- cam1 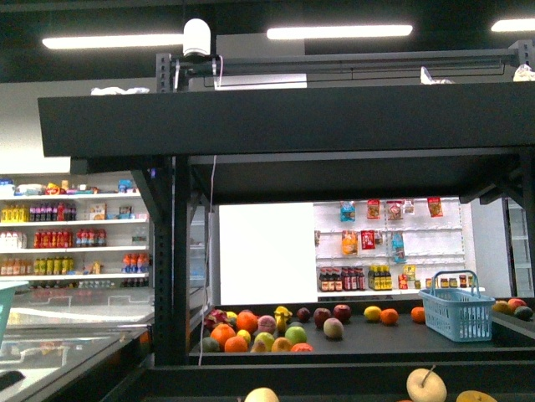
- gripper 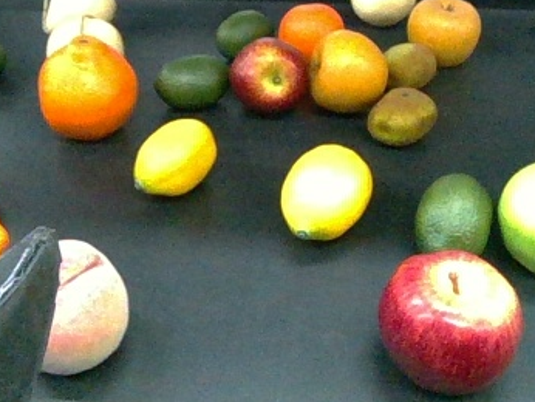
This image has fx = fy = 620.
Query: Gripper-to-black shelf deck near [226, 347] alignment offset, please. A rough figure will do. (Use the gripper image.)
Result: left: 3 cm and down: 27 cm
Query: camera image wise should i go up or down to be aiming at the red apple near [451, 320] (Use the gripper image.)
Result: down
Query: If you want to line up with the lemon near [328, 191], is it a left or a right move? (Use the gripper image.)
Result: right
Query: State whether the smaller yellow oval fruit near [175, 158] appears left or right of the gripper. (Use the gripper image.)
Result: left
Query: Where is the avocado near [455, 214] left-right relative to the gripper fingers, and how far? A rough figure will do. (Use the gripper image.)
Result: right: 14 cm
